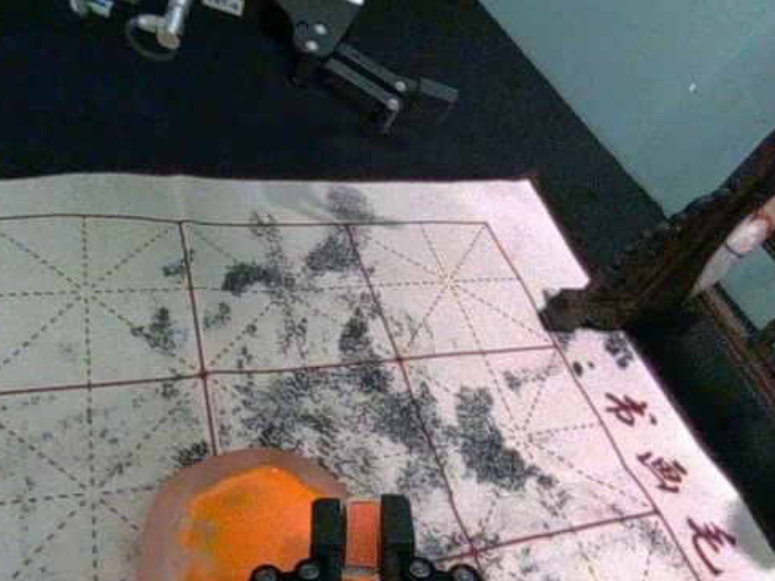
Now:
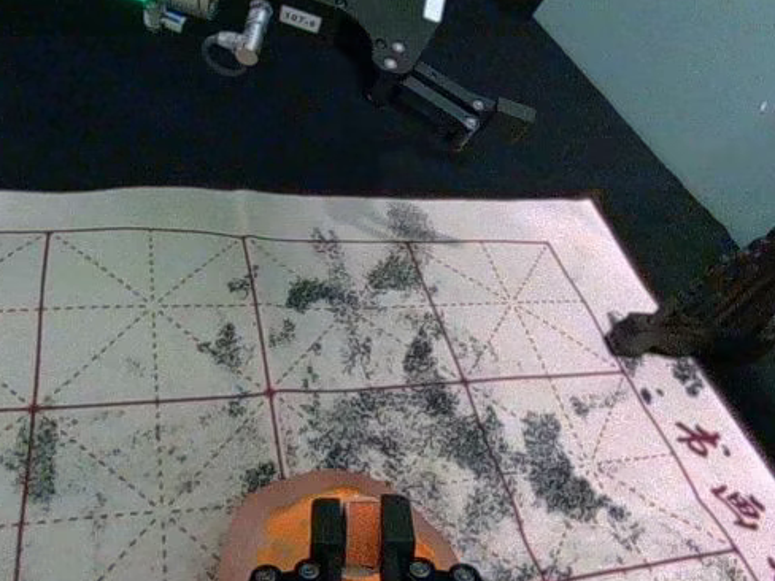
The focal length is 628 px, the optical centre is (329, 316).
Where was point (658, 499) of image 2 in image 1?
[585, 467]
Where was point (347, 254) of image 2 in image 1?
[285, 237]
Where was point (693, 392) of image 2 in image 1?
[623, 364]
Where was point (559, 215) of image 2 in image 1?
[498, 195]
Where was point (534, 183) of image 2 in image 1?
[474, 164]
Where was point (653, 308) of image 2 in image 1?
[584, 284]
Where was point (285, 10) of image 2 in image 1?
out of view
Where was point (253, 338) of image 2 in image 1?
[187, 322]
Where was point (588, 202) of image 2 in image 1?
[526, 182]
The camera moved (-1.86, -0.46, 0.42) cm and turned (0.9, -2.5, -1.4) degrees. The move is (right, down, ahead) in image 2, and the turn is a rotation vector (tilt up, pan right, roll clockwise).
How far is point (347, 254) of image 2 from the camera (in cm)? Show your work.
Same point in image 1: (285, 237)
Lens distortion: small
Corrected for the turn = (285, 237) rotated by (-0.9, 2.5, 1.4) degrees = (314, 246)
Disparity in x = 314 − 347 = -33 px
Pixels from centre = 314 − 329 = -15 px
Depth = (focal length × move right − pixels from centre × move ahead) / disparity = (628 × (-1.86) − (-15) × 0.42) / (-33) = (-1168.08 − (-6.3)) / (-33) = -1161.78 / (-33) = 35.2 cm
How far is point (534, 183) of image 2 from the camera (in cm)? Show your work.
Same point in image 1: (474, 164)
Lens distortion: small
Corrected for the turn = (474, 164) rotated by (-0.9, 2.5, 1.4) degrees = (506, 177)
Disparity in x = 506 − 534 = -28 px
Pixels from centre = 506 − 329 = 177 px
Depth = (focal length × move right − pixels from centre × move ahead) / disparity = (628 × (-1.86) − 177 × 0.42) / (-28) = (-1168.08 − 74.34) / (-28) = -1242.42 / (-28) = 44.4 cm
